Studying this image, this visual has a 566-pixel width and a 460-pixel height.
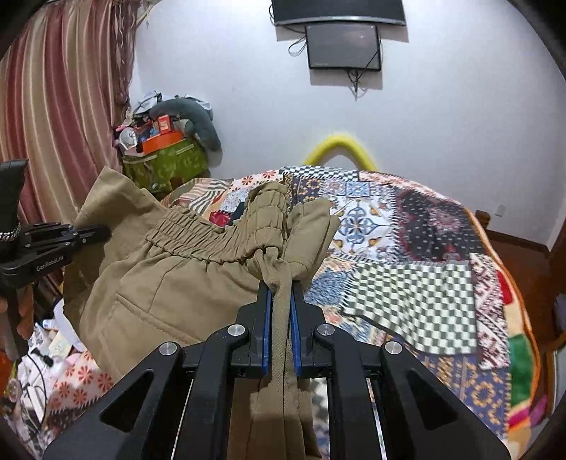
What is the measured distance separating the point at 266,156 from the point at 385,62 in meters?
1.013

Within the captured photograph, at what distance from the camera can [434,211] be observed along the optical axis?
435 mm

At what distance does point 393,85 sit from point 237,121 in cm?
104.1

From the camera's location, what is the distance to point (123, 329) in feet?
0.423

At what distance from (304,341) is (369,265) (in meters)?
0.385

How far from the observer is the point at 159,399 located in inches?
1.63

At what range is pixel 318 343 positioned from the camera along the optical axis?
0.236 ft

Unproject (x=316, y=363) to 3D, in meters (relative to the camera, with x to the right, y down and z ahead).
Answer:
(0.013, 0.043, 0.063)

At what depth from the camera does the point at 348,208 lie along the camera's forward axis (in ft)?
1.759

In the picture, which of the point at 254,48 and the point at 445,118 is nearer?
the point at 445,118

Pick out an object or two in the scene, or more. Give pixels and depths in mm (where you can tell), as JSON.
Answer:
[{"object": "curtain", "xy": [60, 106]}, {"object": "patchwork quilt", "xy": [425, 255], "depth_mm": 395}, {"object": "yellow arch", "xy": [340, 142], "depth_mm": 1195}, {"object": "bunched elastic waistband", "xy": [212, 241]}]

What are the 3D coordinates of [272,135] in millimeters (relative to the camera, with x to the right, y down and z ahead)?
(-30, -653, 1343)

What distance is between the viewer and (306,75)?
3.376 feet

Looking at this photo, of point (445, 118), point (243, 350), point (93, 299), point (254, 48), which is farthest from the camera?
point (254, 48)

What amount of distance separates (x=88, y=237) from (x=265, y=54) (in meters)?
1.387

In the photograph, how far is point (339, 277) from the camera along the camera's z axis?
1.239 feet

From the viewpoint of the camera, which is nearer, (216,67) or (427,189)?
(427,189)

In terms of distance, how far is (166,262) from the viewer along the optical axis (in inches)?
6.25
